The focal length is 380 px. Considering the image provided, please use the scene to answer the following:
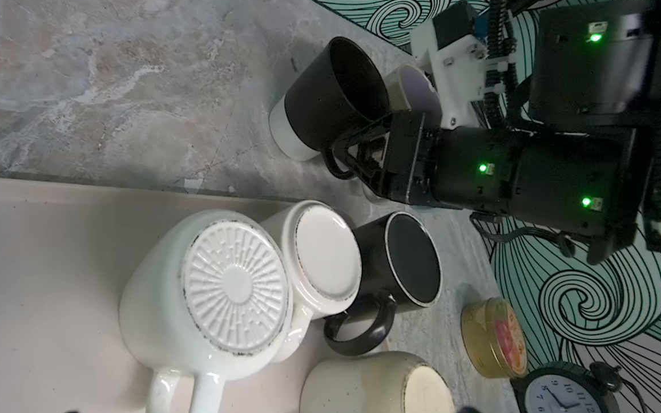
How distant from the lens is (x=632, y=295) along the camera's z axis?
669 mm

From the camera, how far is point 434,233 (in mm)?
611

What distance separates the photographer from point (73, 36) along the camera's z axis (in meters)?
0.28

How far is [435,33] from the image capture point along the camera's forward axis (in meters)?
0.31

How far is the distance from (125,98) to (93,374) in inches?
7.93

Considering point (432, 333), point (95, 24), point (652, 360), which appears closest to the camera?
point (95, 24)

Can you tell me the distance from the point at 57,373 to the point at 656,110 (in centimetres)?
35.2

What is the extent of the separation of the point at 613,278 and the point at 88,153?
76.0 cm

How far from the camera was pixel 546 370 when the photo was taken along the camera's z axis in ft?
1.95

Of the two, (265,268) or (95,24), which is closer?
(265,268)

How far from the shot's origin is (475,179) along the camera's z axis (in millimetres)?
285

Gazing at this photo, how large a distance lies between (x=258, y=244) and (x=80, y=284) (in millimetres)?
119

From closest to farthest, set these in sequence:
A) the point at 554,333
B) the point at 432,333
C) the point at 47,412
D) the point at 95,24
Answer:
1. the point at 47,412
2. the point at 95,24
3. the point at 432,333
4. the point at 554,333

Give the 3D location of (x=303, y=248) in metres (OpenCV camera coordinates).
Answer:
(-0.022, 0.028, 0.273)

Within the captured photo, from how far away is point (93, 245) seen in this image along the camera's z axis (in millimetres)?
240

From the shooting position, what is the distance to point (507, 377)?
55.7cm

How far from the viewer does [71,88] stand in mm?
266

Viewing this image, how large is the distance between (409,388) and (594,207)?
156 mm

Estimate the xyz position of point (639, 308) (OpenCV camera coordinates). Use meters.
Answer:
(0.453, 0.143, 0.664)

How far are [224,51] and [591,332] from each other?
695 mm

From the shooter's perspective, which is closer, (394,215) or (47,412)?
(47,412)

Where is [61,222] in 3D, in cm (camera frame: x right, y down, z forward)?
(-17.9, 1.0, 22.9)

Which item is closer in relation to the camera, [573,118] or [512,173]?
[573,118]
